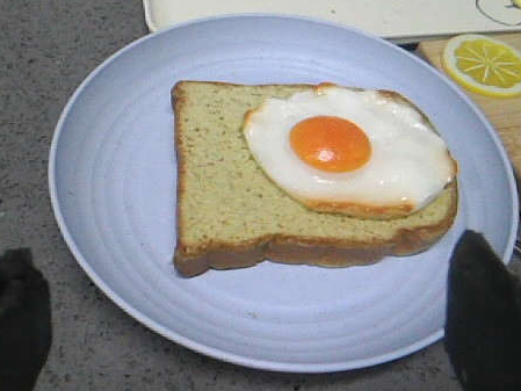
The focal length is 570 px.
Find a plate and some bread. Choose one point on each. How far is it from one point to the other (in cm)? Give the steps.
Plate: at (268, 316), depth ≈ 24.8 cm
Bread: at (237, 221), depth ≈ 25.6 cm
Offset across the image ≈ 4.3 cm
Depth offset = 25.6 - 24.8 = 0.8 cm
Total distance = √(offset across the image² + depth offset²) = √(4.3² + 0.8²) = 4.4 cm
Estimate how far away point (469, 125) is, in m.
0.308
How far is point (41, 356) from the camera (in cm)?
9.7
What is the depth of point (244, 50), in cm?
35.0
